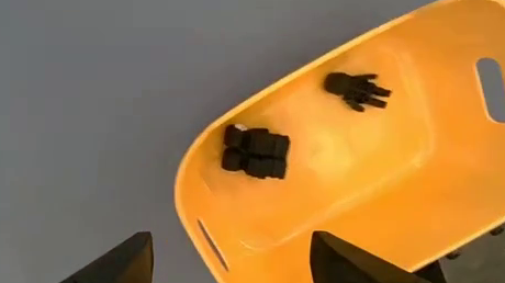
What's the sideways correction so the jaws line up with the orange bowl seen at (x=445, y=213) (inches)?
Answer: Right: 4.4 in.
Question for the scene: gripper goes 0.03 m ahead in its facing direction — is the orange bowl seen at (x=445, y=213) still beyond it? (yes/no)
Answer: Yes.
